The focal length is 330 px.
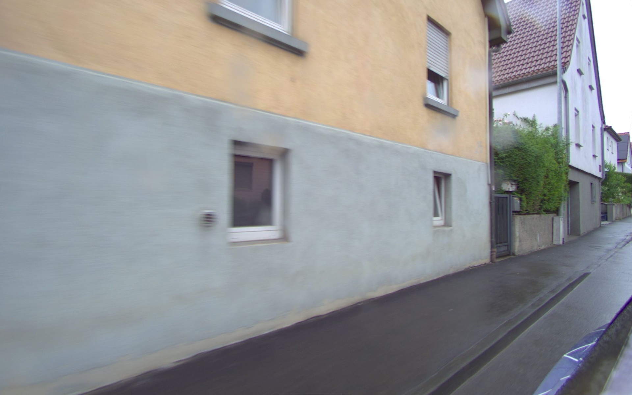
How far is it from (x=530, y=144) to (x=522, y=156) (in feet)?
1.38

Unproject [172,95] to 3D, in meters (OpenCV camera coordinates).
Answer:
(-1.12, -0.76, 2.62)

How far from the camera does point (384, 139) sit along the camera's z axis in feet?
14.9

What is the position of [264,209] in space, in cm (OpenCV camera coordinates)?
(-50, 16, 344)

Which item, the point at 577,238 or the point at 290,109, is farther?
the point at 577,238

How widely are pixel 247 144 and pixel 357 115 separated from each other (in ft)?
5.40

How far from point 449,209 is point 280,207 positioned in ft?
12.0

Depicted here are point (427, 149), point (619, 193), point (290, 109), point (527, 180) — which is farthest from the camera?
point (619, 193)

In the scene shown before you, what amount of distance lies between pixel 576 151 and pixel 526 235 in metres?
5.97

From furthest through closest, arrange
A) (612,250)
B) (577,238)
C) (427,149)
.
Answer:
1. (577,238)
2. (612,250)
3. (427,149)

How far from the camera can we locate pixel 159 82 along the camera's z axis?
2593mm

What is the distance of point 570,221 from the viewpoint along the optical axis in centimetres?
1144

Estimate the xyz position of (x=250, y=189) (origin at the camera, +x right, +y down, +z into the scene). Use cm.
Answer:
(-62, -4, 331)

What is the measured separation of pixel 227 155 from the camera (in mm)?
2957

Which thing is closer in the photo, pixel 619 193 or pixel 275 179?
pixel 275 179

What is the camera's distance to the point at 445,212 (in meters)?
5.91

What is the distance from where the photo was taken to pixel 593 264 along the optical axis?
23.5 ft

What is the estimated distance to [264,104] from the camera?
10.8ft

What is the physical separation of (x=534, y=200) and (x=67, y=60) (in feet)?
32.2

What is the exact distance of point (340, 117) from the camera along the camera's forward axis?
3990 mm

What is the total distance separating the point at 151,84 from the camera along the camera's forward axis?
8.31ft

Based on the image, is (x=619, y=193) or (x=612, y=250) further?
(x=619, y=193)

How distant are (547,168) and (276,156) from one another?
8660mm
